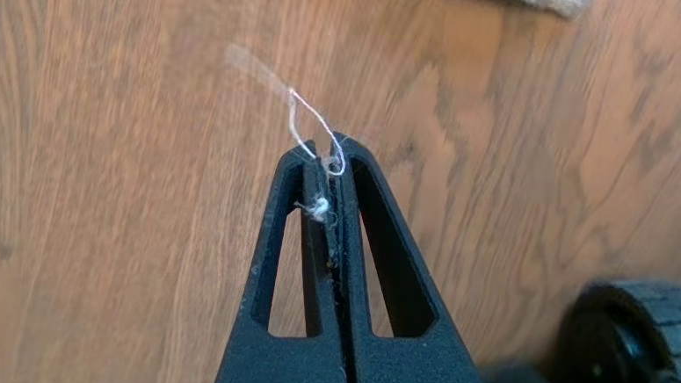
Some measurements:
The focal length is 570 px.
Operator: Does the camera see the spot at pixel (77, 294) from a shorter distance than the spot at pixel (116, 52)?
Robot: nope
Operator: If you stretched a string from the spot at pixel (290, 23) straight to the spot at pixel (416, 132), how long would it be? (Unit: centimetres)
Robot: 13.0 centimeters
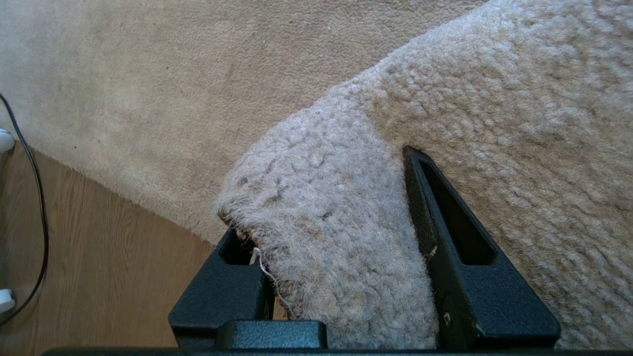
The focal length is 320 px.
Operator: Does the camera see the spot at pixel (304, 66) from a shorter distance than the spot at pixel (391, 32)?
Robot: nope
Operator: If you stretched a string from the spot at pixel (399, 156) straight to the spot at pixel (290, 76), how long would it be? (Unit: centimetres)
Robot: 24.8 centimeters
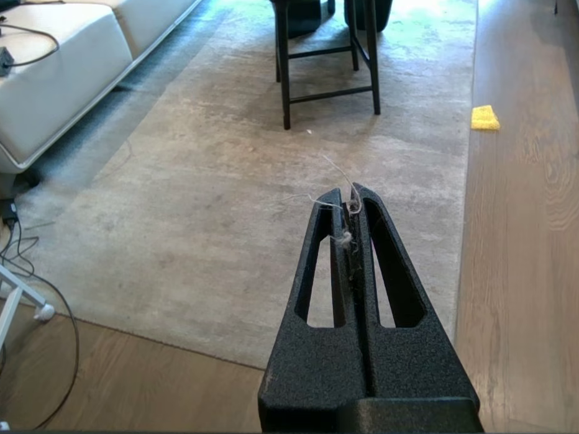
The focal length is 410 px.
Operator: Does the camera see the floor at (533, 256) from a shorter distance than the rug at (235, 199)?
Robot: yep
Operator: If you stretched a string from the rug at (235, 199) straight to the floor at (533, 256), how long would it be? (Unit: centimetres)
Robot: 102.4 centimeters
